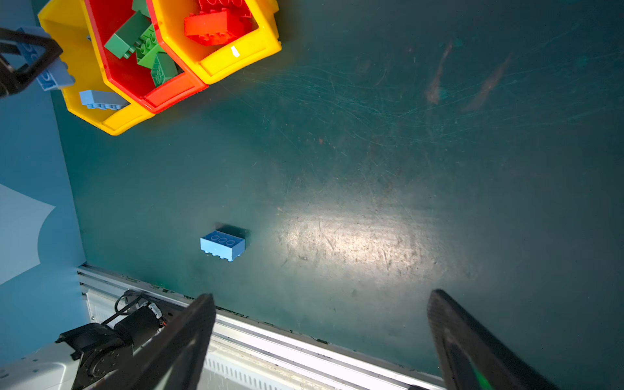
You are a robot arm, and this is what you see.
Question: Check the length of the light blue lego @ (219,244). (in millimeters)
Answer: 70 millimeters.

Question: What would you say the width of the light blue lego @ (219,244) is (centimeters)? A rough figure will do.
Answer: 4 centimeters.

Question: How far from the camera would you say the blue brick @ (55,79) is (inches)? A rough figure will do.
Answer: 12 inches.

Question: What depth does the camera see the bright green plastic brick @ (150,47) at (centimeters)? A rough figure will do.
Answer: 30 centimeters.

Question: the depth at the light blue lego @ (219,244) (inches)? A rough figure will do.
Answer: 13 inches.

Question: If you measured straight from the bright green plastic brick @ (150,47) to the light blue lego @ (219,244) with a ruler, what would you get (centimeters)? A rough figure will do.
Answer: 27 centimeters.

